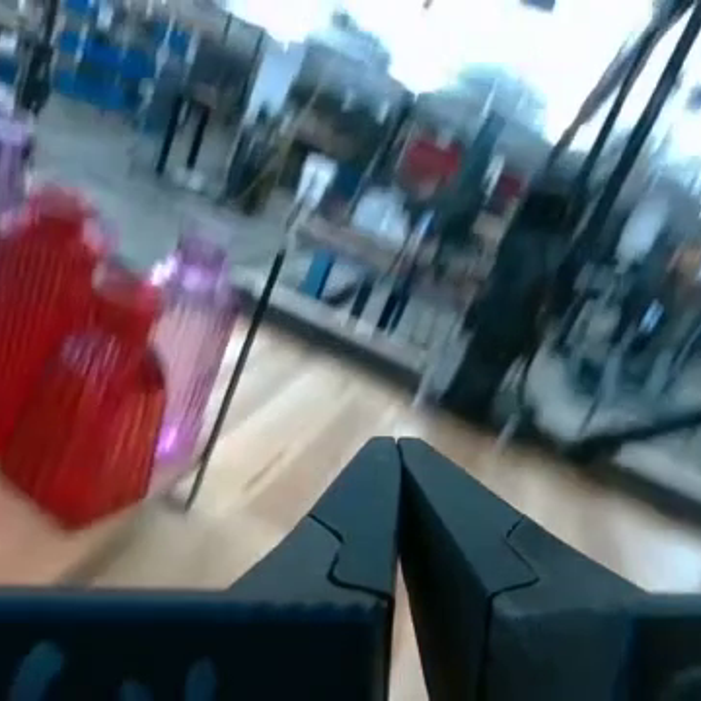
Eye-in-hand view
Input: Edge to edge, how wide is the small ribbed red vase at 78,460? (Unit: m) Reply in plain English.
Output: The width of the small ribbed red vase at 78,460 is 0.057 m.
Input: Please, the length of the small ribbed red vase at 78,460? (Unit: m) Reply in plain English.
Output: The actual length of the small ribbed red vase at 78,460 is close to 0.104 m.
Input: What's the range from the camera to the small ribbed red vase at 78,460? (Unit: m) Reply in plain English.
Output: In camera coordinates, the small ribbed red vase at 78,460 has a depth of 0.279 m.
